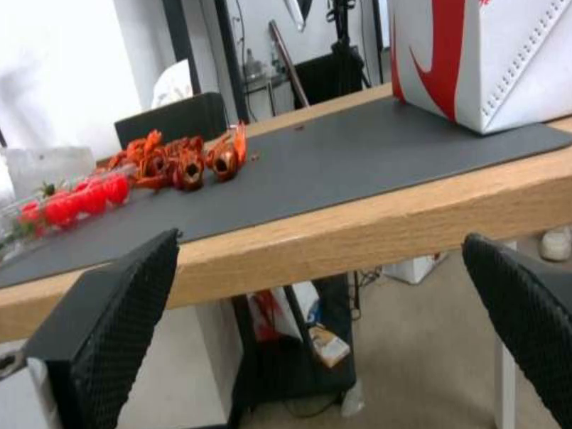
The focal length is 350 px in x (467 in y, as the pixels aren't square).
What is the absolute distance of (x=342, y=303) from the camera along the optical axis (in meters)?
1.411

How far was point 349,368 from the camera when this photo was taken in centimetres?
114.5

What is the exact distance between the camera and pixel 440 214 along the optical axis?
0.178 metres

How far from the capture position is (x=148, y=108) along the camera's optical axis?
0.934 m

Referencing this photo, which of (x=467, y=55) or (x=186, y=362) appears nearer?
(x=467, y=55)

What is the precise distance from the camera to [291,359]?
124.6 cm

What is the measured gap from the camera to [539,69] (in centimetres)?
22.8

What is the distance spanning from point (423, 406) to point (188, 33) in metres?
1.125

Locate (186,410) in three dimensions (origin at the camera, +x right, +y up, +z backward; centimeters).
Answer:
(-33.3, -49.7, -115.4)

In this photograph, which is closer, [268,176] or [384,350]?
[268,176]

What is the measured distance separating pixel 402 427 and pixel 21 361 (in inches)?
43.97

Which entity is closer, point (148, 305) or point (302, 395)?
point (148, 305)

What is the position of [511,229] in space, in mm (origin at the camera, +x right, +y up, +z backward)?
(115, -6, -172)

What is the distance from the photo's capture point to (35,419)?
6.0 centimetres

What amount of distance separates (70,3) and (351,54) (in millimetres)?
1504

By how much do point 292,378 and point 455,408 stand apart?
0.512 metres

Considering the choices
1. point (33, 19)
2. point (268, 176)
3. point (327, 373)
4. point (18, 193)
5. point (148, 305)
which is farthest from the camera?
point (327, 373)

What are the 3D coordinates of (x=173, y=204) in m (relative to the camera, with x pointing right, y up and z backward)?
(-0.109, 0.007, -0.341)

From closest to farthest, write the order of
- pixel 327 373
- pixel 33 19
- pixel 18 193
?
pixel 18 193 < pixel 33 19 < pixel 327 373

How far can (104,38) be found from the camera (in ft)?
2.783

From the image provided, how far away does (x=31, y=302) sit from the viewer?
23.6 cm

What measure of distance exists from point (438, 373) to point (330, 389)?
36.1cm

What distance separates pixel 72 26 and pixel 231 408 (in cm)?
96.9
